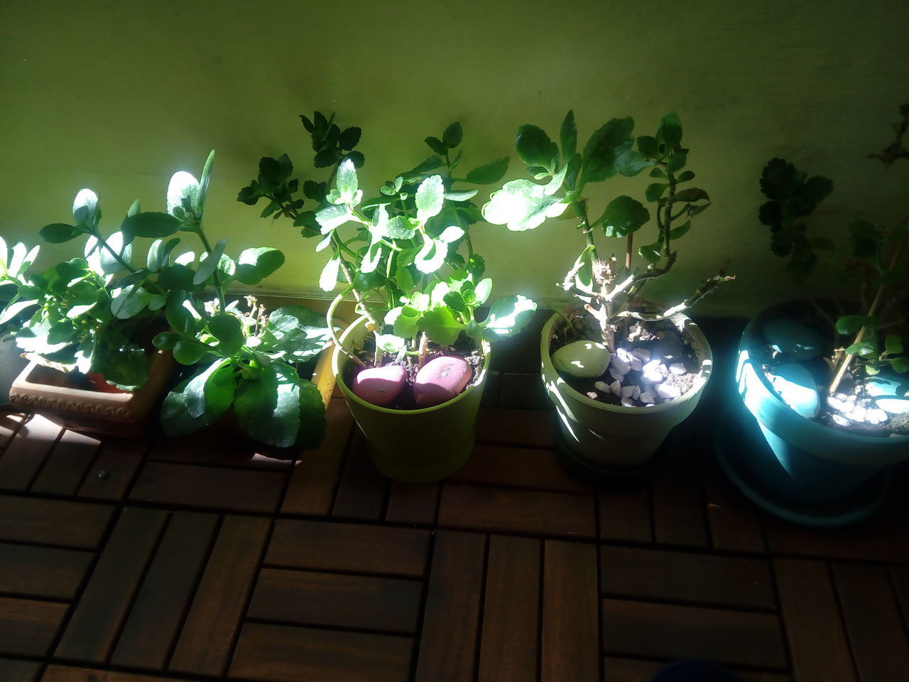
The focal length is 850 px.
1. What's the range from the camera to the white ceramic pot located at x=614, y=421?
A) 720 millimeters
B) 1470 millimeters
C) 353 millimeters
D) 3000 millimeters
A
2. need width of the white ceramic pot located at x=614, y=421
A) 287 millimeters
B) 149 millimeters
B
3. How much length does the pot saucer located at x=753, y=445 have?
A) 161 millimeters
B) 115 millimeters
A
4. Planning a pinch grasp on the green plastic pot located at x=414, y=428: how wide is it?
A) 148 millimeters
B) 81 millimeters
A
5. Next: overall length of the pink decorative stone located at x=441, y=380.
A) 54 millimeters
B) 220 millimeters
C) 109 millimeters
A
